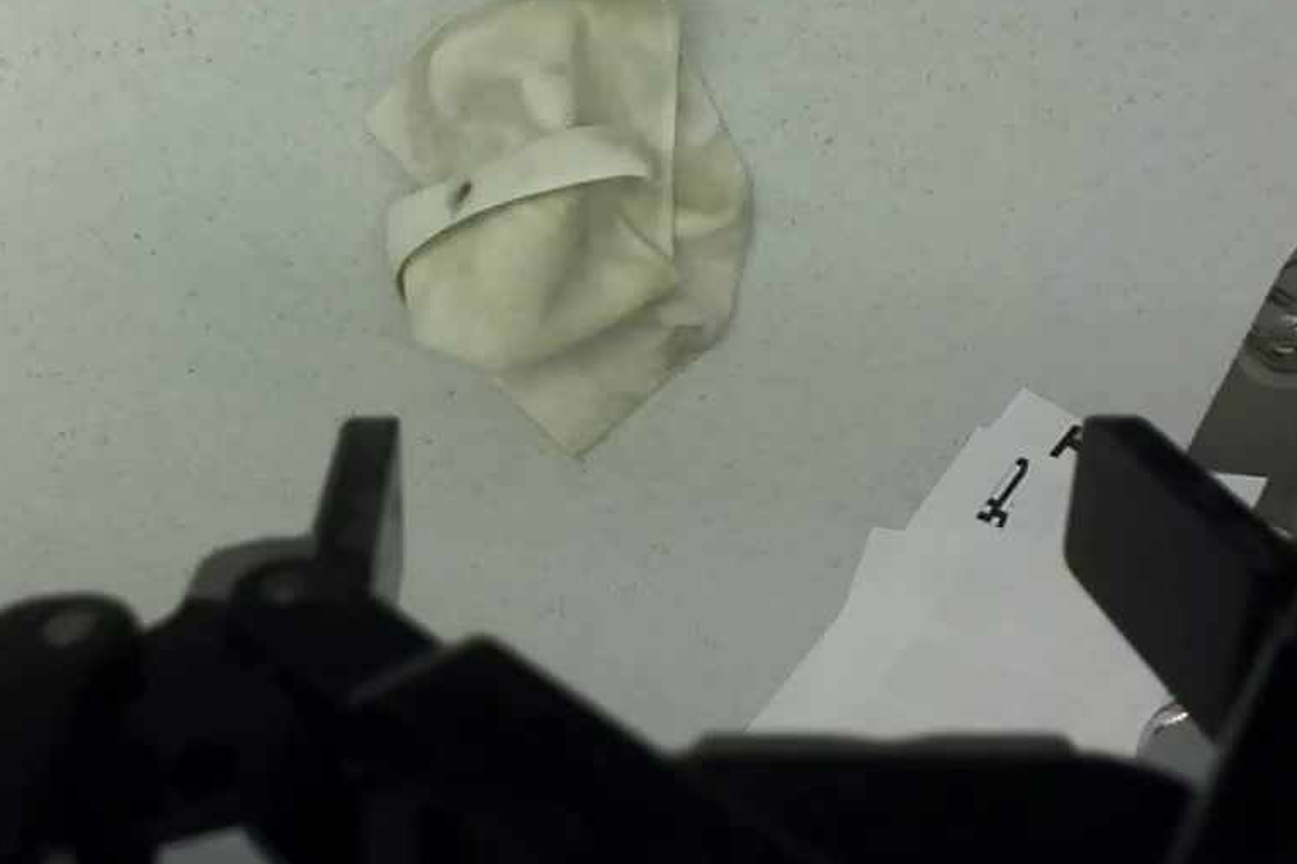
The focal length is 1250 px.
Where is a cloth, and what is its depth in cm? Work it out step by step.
Position in the image: (572, 230)
Edge pixels: (396, 275), (738, 154)
Apparent size = √((738 − 396)² + (275 − 154)²) = 363 px
True size ≈ 15.8 cm
Distance = focal length × true size ÷ apparent size = 1250 × 15.8 ÷ 363 = 54.4 cm
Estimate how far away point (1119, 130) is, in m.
0.575
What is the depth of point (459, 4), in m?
0.516
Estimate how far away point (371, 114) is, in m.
0.528
